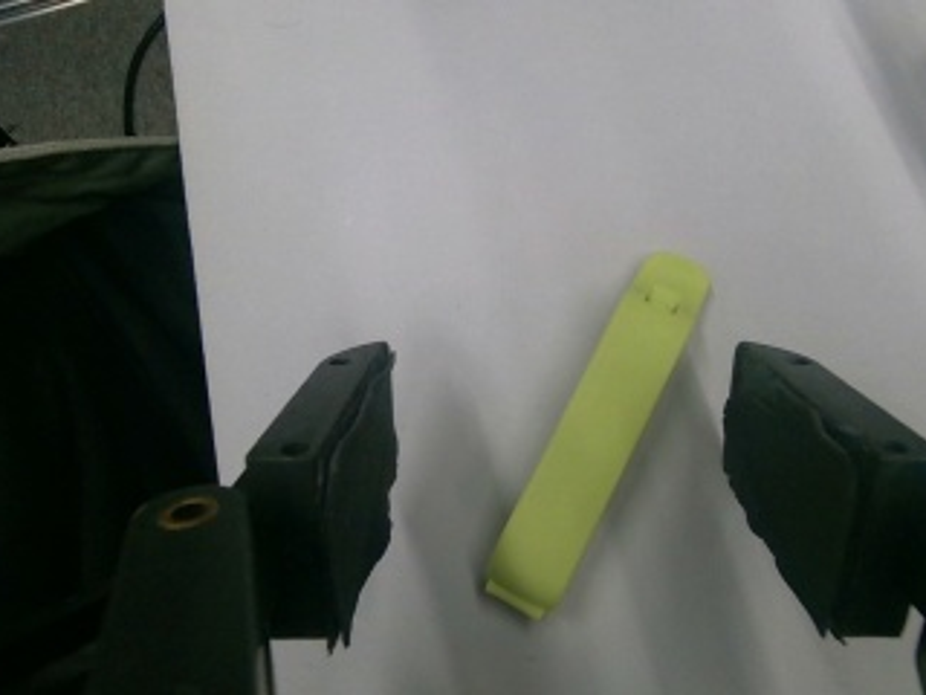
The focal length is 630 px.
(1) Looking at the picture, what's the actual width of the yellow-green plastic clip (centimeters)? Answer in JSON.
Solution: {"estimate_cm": 1.3}
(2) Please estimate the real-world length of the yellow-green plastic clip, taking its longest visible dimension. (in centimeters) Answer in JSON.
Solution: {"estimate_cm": 6.8}
